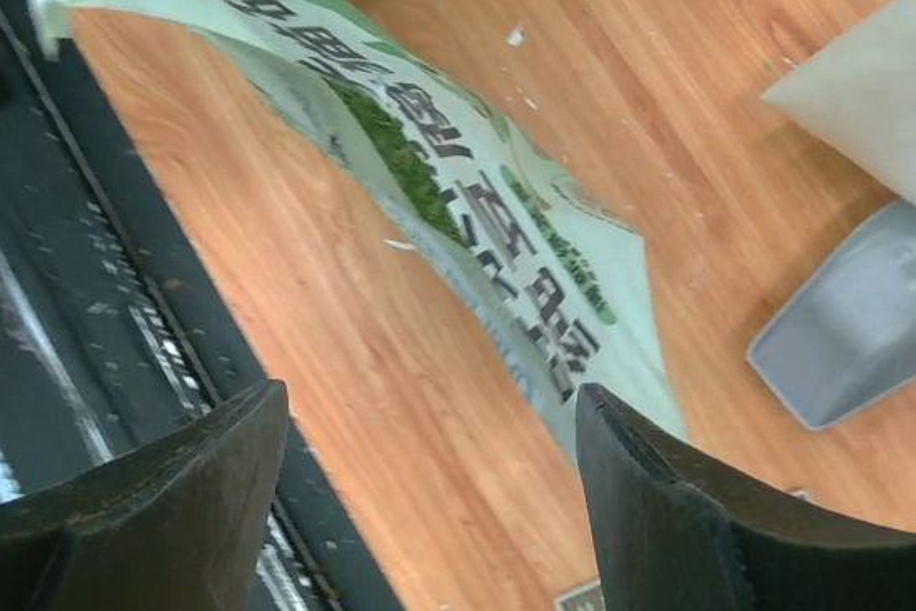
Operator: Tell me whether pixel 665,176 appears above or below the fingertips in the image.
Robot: In the image, pixel 665,176 is above the fingertips.
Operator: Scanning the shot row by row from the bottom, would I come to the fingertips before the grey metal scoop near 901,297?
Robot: Yes.
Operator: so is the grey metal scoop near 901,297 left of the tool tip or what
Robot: no
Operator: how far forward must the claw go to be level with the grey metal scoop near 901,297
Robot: About 6.1 inches, forward only.
